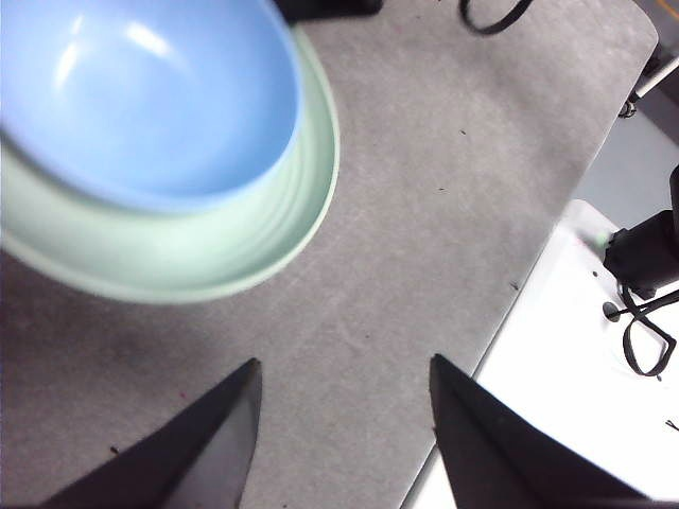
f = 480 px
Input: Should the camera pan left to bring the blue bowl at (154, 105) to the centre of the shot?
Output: yes
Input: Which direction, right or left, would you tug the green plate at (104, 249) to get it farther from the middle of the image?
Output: left
